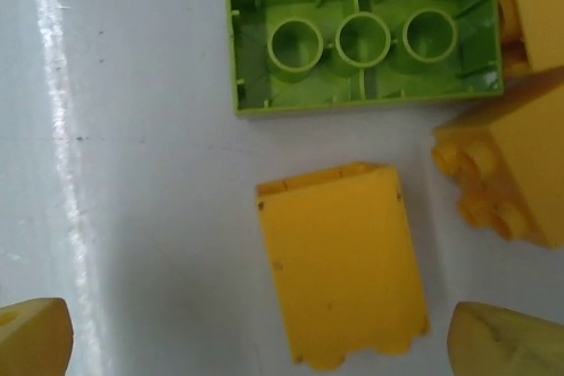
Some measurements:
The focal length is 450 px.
- which way does the green lego at (398, 34) move in the image to get to the yellow brick at (535, 157), up or down?
- down
- From what you can see on screen, is the orange lego at (334, 224) up or down from the green lego at (398, 34)?
- down
- For the yellow brick at (535, 157) to come in line with the fixed gripper, does it have to move right? (Y/N)
- N
- relative to the orange lego at (334, 224), is the yellow brick at (535, 157) left or right in the picture?
- right
- one word, left or right: which side of the green lego at (398, 34) is the yellow brick at (535, 157) on in the picture?
- right
